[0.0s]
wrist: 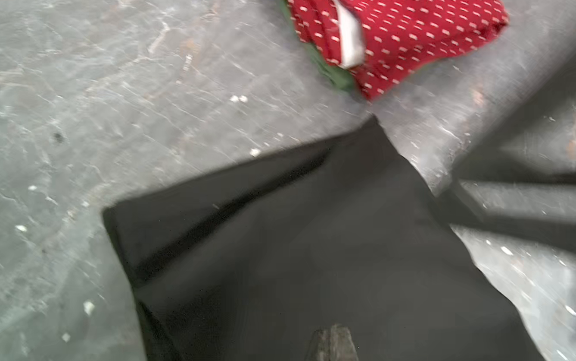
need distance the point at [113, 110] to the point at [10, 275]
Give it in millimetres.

123

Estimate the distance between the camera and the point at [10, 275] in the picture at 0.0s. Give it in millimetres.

200

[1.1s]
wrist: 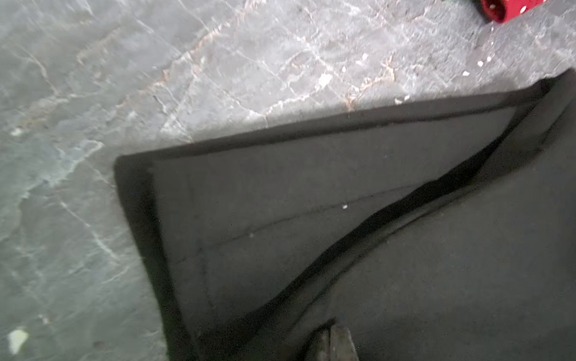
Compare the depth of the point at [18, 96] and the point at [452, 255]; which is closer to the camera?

point at [452, 255]

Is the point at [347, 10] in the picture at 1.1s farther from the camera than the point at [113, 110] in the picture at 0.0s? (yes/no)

No

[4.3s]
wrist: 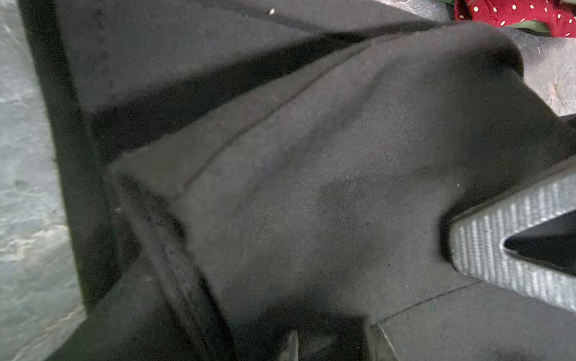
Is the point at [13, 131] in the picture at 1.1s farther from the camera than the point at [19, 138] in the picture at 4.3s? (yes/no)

Yes

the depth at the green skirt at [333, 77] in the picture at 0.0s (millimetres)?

266

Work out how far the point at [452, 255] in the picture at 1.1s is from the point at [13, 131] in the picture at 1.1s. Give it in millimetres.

166

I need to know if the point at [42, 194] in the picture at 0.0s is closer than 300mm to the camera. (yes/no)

Yes

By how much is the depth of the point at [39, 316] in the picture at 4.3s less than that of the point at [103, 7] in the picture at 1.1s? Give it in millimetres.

53

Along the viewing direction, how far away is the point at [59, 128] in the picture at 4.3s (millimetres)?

98

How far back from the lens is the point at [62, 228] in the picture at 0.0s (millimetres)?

213

